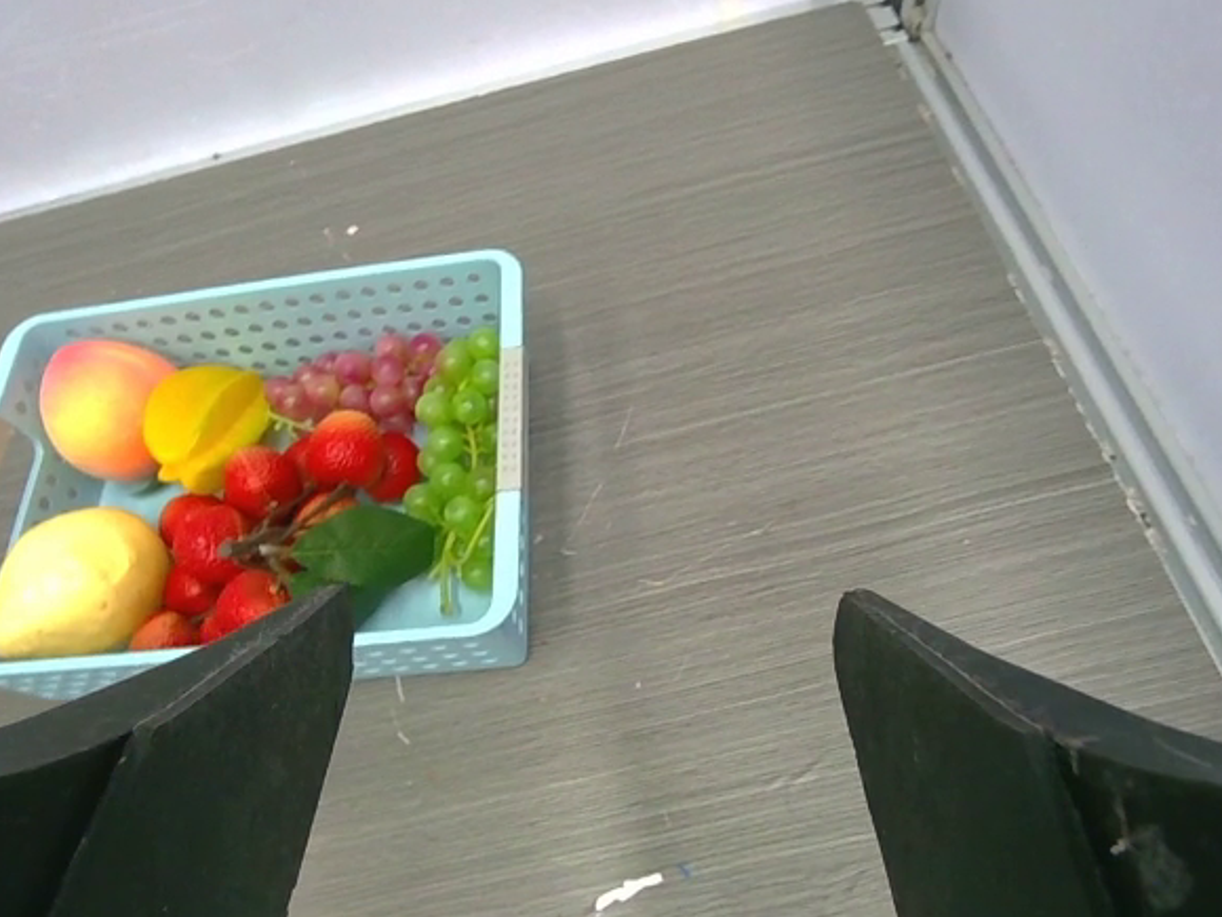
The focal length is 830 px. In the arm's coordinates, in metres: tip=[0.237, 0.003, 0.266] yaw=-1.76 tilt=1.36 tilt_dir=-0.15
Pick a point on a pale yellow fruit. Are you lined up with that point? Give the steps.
Pale yellow fruit: at (81, 576)
Where the gripper would land if it went straight down: (686, 807)
Gap right in the image ≈ -0.283 m
Gap up in the image ≈ 0.101 m
Image right, in the arm's axes = (cos(yaw), sin(yaw)) = (cos(-1.76), sin(-1.76)) = (-0.188, -0.982)
Image up, in the arm's axes = (-sin(yaw), cos(yaw)) = (0.982, -0.188)
Move = gap right × image right + gap up × image up = -0.283 × (-0.188, -0.982) + 0.101 × (0.982, -0.188) = (0.152, 0.259) m
Target = tip + move = (0.237, 0.003) + (0.152, 0.259) = (0.389, 0.262) m
Length of the move = √(0.152² + 0.259²) = 0.300 m
Lined up (within 0.02 m)? 0.300 ≥ 0.02, so no
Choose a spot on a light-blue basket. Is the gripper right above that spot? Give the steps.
Light-blue basket: at (264, 327)
Where the gripper would land if it went straight down: (686, 807)
Gap right in the image ≈ -0.225 m
Gap up in the image ≈ 0.255 m
Image right, in the arm's axes = (cos(yaw), sin(yaw)) = (cos(-1.76), sin(-1.76)) = (-0.188, -0.982)
Image up, in the arm's axes = (-sin(yaw), cos(yaw)) = (0.982, -0.188)
Move = gap right × image right + gap up × image up = -0.225 × (-0.188, -0.982) + 0.255 × (0.982, -0.188) = (0.293, 0.173) m
Target = tip + move = (0.237, 0.003) + (0.293, 0.173) = (0.530, 0.176) m
Length of the move = √(0.293² + 0.173²) = 0.340 m
Lined up (within 0.02 m)? 0.340 ≥ 0.02, so no
